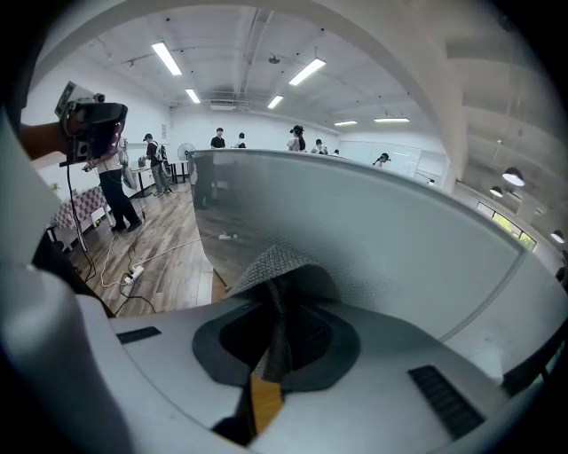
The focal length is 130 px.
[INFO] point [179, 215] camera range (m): 2.04
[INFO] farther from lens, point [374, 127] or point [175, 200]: point [374, 127]
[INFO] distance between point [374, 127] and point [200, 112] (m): 7.01
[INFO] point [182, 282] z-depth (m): 1.02
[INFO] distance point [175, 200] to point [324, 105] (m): 6.33
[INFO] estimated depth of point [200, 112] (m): 3.89
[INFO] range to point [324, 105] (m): 4.29
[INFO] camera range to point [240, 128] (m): 4.65
